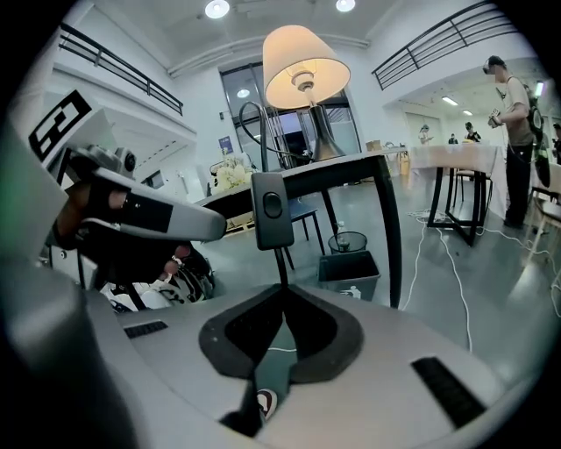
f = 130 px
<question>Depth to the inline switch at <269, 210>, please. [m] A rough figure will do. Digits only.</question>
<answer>0.1</answer>
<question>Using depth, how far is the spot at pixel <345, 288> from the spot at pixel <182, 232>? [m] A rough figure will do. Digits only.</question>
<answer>0.6</answer>
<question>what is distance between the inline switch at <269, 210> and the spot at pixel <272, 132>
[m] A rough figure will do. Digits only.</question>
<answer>3.9</answer>
